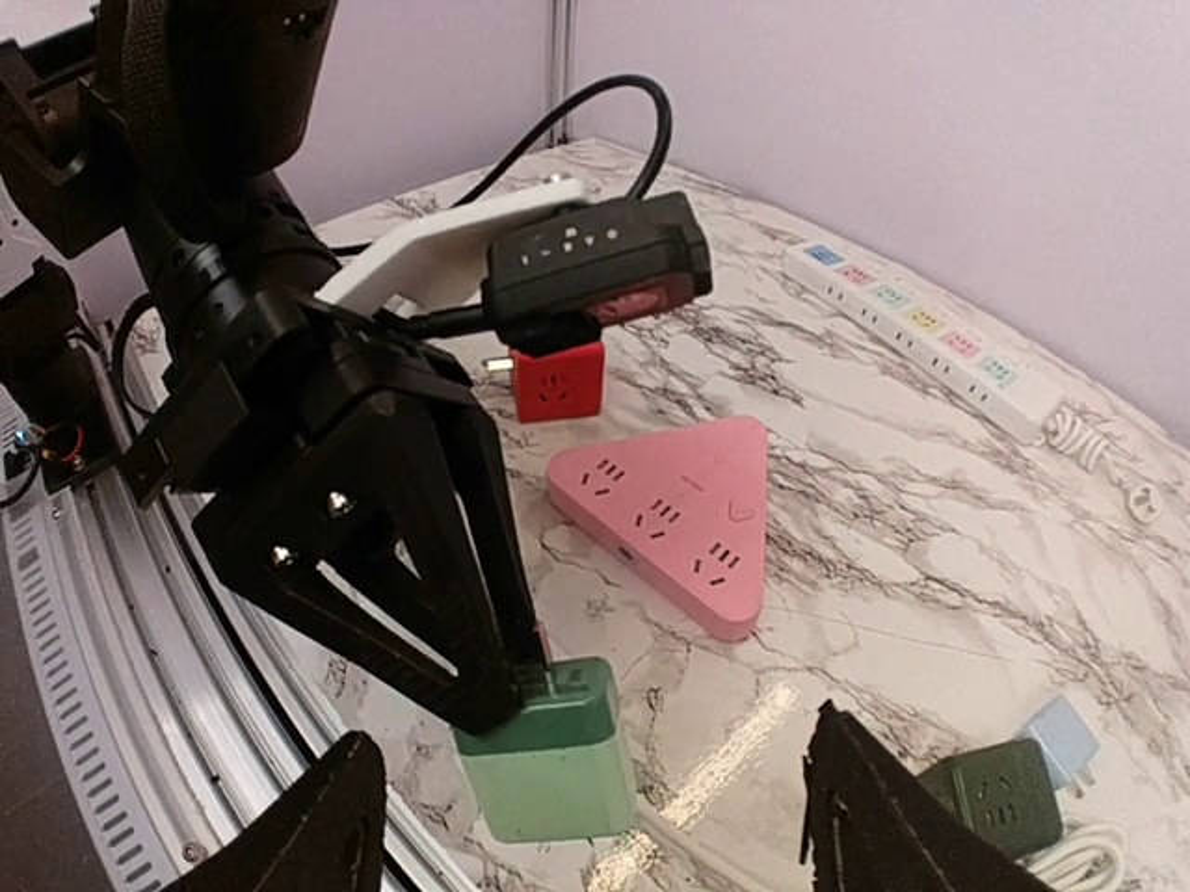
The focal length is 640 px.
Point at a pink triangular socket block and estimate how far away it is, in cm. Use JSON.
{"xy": [675, 500], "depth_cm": 35.5}
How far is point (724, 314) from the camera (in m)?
0.556
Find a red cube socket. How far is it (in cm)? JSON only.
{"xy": [560, 385], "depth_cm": 42.8}
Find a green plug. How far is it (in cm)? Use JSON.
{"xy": [551, 779], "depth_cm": 14.3}
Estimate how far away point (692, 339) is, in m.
0.528
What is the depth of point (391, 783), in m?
0.267
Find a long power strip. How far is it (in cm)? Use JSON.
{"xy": [960, 357], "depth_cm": 48.3}
